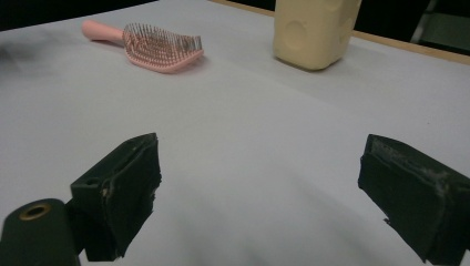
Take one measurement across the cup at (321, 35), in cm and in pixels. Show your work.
Actual size ≈ 9.4 cm
Edge pixels: (274, 35), (350, 35)
Size in pixels = 350 − 274 = 76 px
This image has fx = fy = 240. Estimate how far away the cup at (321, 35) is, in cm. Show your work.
Distance from the camera = focal length × actual size ÷ size in pixels = 240 × 9.4 ÷ 76 = 29.7 cm
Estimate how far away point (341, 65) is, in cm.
32.0
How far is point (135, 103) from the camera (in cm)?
25.9
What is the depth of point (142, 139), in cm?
8.5
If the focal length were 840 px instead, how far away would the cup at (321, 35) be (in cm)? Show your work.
Distance from the camera = focal length × actual size ÷ size in pixels = 840 × 9.4 ÷ 76 = 103.9 cm
